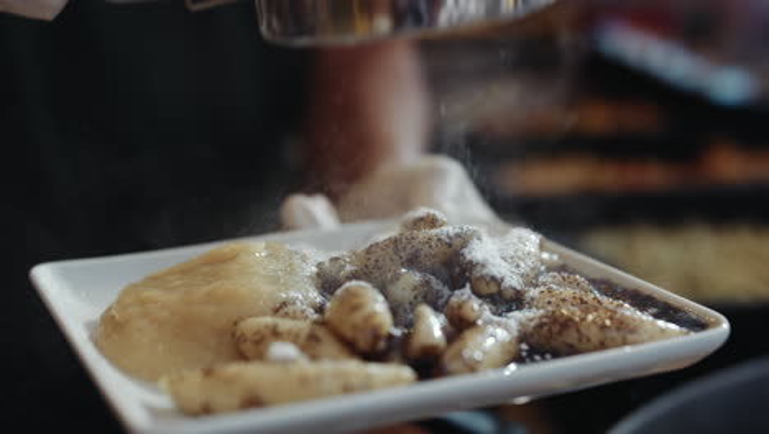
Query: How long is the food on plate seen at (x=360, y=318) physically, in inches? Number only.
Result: 7.5
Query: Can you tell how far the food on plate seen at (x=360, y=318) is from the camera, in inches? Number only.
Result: 14.1
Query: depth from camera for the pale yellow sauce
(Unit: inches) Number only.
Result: 15.6
